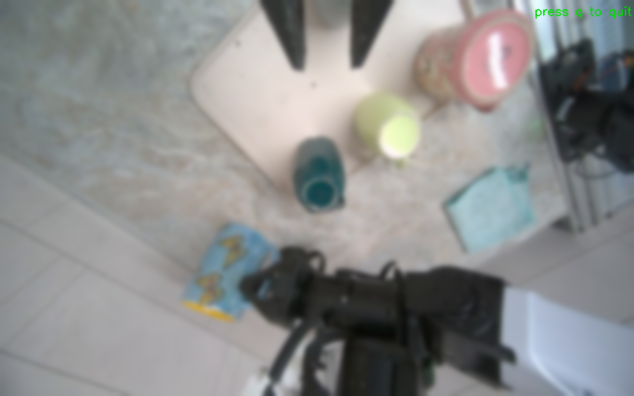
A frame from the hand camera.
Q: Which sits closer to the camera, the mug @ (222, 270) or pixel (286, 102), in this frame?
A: mug @ (222, 270)
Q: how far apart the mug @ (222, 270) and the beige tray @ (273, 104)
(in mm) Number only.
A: 235
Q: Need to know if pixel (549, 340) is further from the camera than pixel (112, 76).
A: Nope
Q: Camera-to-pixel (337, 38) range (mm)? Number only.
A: 316
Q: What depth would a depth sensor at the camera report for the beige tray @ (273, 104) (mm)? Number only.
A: 348
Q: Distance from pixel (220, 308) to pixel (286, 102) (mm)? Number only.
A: 281
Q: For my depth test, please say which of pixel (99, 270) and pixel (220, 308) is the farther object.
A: pixel (99, 270)
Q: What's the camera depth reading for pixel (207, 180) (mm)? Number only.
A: 398
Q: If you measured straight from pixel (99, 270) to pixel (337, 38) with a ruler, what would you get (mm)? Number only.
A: 532
